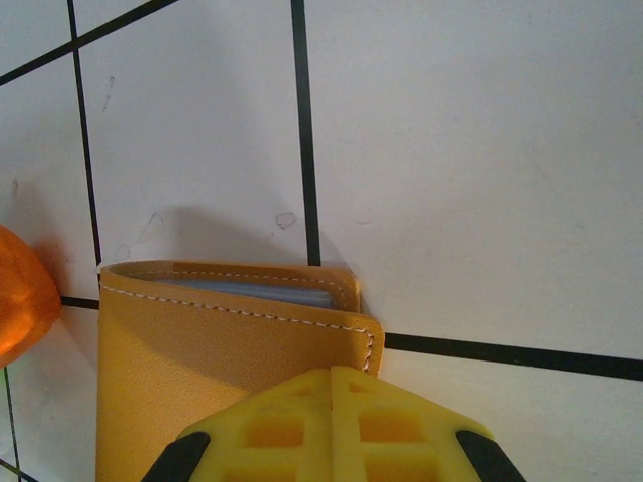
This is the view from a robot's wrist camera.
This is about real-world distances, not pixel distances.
Operator: What is the direct line distance between the spot at pixel x=378, y=371 and the spot at pixel x=393, y=243?
Robot: 0.031 metres.
Operator: How far does the spot at pixel x=226, y=199 lie from the point of view of this shot?
Robot: 0.116 metres.
Operator: What's the distance from my viewpoint to the spot at pixel x=525, y=464?
Robot: 0.082 metres.
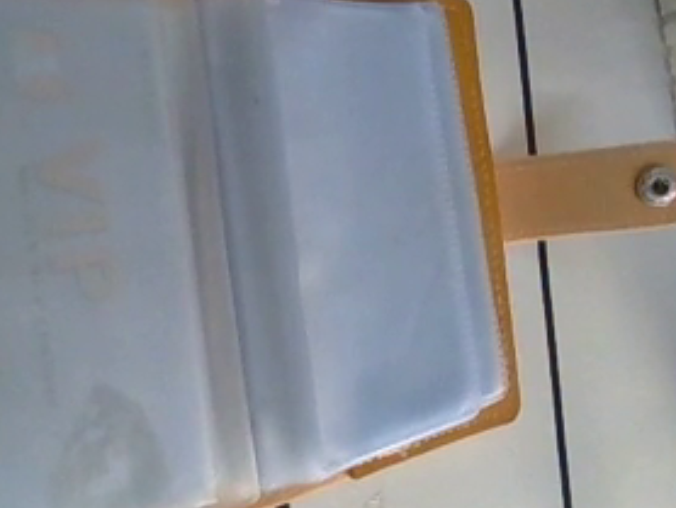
Operator: What is the direct line distance between the spot at pixel x=122, y=477 and the spot at pixel x=176, y=263?
Robot: 0.038 metres.
Operator: How far does the spot at pixel x=541, y=288 lie from the point of view of this shot?
Robot: 0.260 metres.
Operator: What's the distance from my viewpoint to the spot at pixel x=390, y=358?
Robot: 0.203 metres.
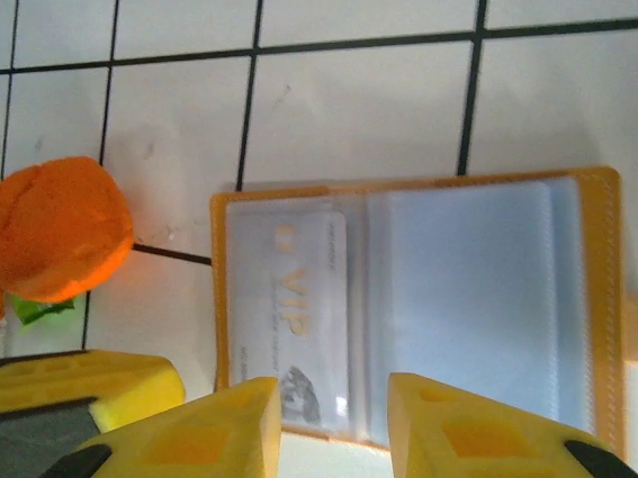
Operator: What is the direct line distance between the spot at pixel x=430, y=414 and the spot at pixel x=375, y=42?
Robot: 0.150 metres.
Operator: How far does the spot at pixel x=375, y=42 lie from the point of view of this shot?
Robot: 0.177 metres.
Operator: What's the distance from my viewpoint to the spot at pixel x=252, y=459?
Robot: 0.067 metres.
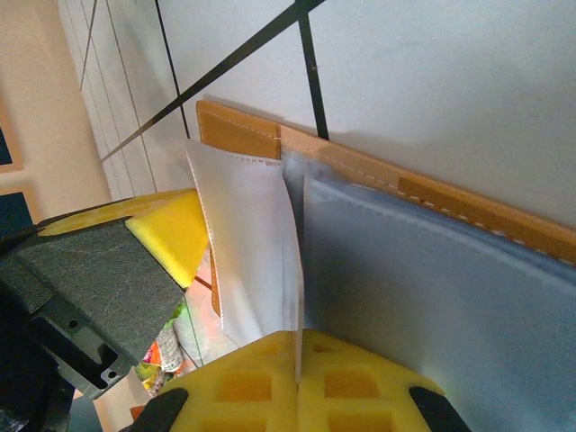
Operator: What is the direct line distance between the spot at pixel x=207, y=340 and the spot at pixel x=431, y=276?
Robot: 0.212 metres.
Operator: How far does the spot at pixel x=431, y=276 lie from the point of view of this shot?
Robot: 0.067 metres.
Operator: What's the distance from my viewpoint to the spot at pixel x=407, y=46?
Robot: 0.060 metres.
